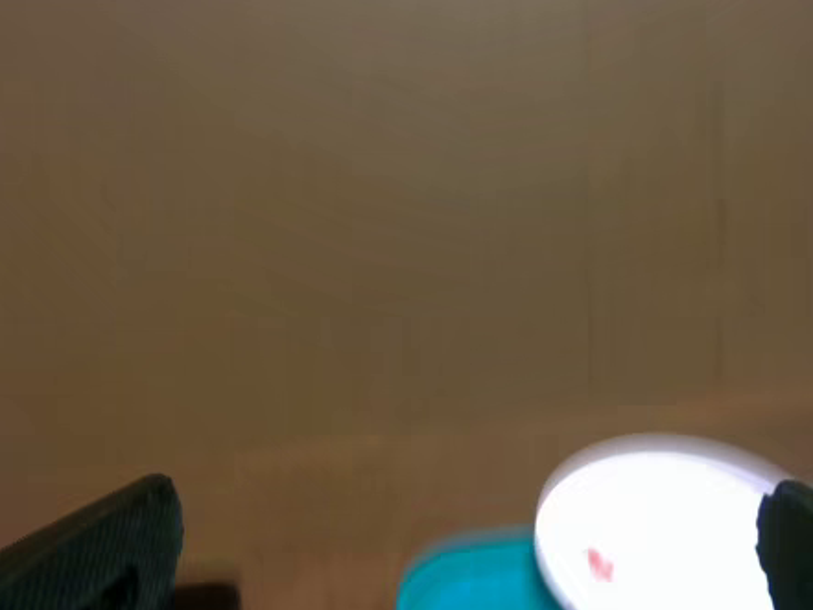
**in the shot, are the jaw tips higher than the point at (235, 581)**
yes

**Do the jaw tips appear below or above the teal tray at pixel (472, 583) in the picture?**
above

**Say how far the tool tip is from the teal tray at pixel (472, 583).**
35.0 cm

